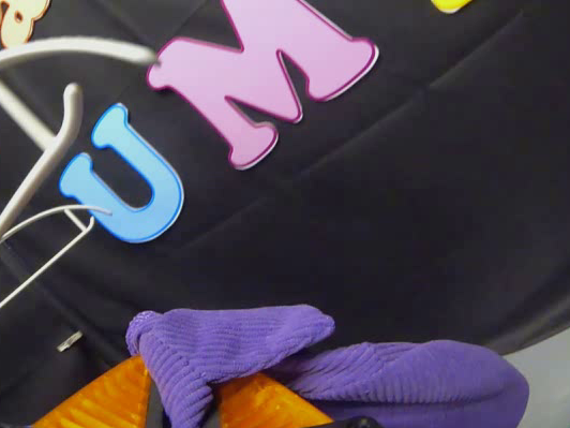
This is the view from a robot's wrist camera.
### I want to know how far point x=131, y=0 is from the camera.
0.479 m

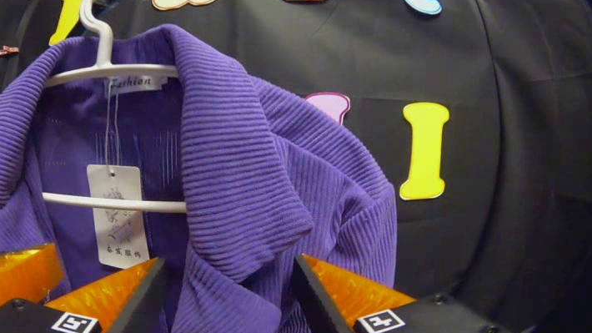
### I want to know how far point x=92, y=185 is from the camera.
0.133 m

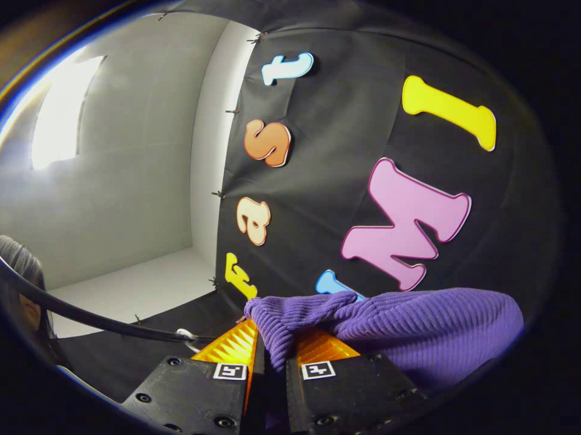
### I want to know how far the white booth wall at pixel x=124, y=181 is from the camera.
1.524 m

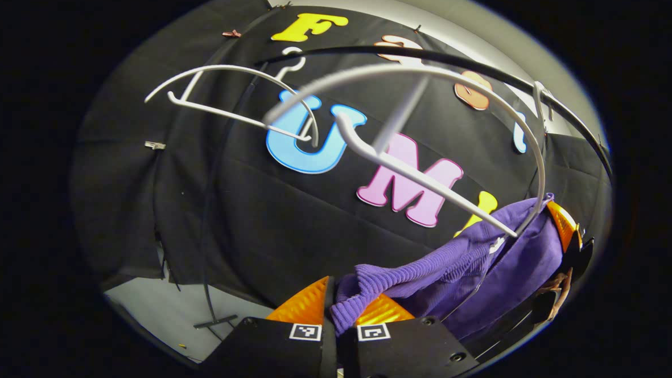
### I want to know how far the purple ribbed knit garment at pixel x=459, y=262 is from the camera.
0.119 m

